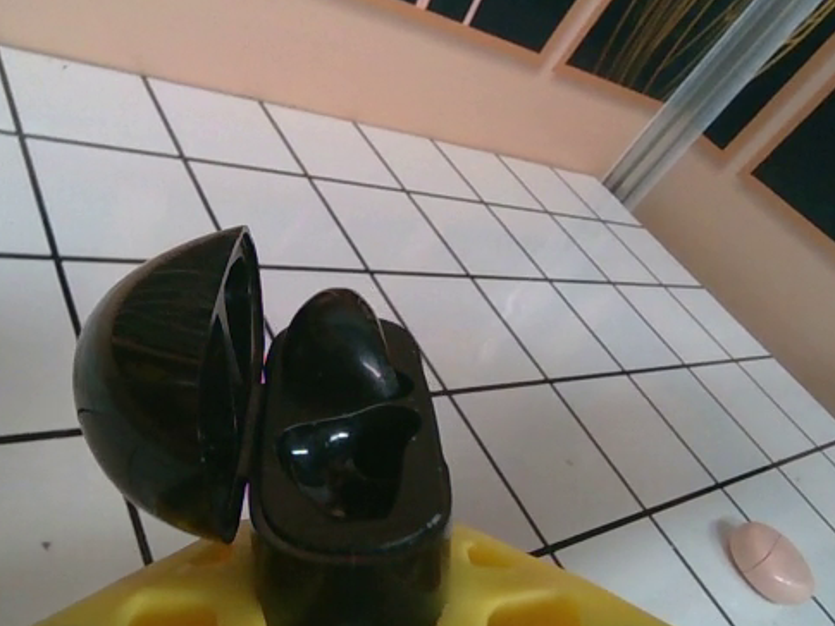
What's the span of the lid along its longest direction (m)? -> 0.031 m
What's the actual width across the lid (m)? -> 0.020 m
Q: distance between the case at (341, 470) and the lid at (169, 382) (m)? -> 0.020 m
